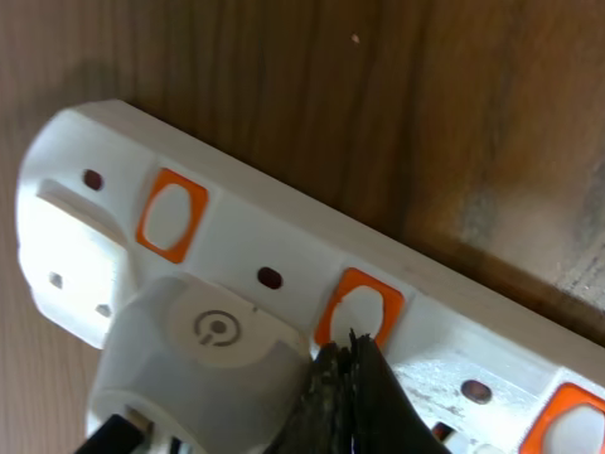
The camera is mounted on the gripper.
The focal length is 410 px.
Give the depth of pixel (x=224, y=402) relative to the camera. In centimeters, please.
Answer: 7.7 cm from the camera.
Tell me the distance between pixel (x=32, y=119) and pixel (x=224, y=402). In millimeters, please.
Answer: Just about 127 mm.
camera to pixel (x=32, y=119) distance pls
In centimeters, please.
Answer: Its depth is about 14.8 cm.
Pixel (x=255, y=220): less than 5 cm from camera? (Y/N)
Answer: N
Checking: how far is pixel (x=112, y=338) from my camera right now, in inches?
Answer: About 3.5 in.
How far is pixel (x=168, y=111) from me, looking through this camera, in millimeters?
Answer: Maybe 123 mm.
